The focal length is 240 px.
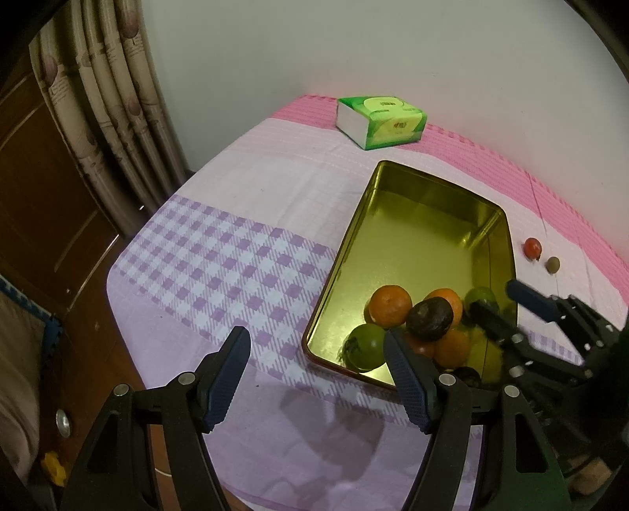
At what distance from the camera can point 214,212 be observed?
0.907 ft

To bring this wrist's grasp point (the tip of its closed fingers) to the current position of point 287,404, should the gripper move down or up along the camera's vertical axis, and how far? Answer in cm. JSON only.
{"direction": "down", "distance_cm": 7.8}

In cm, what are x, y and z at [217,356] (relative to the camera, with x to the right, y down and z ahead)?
(-3.9, 3.6, 8.6)

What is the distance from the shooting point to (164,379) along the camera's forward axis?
175mm

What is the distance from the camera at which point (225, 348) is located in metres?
0.093

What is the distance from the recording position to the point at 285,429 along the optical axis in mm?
161

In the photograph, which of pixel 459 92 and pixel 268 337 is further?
pixel 459 92

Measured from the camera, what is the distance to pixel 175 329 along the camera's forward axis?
0.661 feet

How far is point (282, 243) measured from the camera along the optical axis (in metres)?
0.251

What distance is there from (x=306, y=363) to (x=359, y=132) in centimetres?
33.5

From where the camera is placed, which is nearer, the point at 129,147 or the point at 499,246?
the point at 499,246

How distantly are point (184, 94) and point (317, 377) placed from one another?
0.949 m

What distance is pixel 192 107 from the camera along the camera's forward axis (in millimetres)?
654

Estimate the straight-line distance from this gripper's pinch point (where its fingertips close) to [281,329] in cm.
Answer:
8.2

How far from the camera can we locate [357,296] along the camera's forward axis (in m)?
0.220

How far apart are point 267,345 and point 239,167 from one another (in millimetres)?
256

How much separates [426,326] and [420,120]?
357 millimetres

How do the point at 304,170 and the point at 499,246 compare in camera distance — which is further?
the point at 304,170

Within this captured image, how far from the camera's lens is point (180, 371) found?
181 mm

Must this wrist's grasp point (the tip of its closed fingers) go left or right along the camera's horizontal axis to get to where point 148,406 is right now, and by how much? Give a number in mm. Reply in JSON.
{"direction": "left", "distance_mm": 58}

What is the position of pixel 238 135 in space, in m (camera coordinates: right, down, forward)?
(-0.260, -0.436, 0.701)

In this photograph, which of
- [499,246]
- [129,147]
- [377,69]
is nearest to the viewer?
[499,246]

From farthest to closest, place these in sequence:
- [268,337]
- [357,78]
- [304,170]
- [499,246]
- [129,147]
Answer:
[129,147], [357,78], [304,170], [499,246], [268,337]

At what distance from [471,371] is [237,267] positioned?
9.55 inches

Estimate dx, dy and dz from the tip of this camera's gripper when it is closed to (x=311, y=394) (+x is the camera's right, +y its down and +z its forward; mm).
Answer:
(-3, 70, 47)

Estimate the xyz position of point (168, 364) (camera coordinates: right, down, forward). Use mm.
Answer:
(-138, 93, 183)
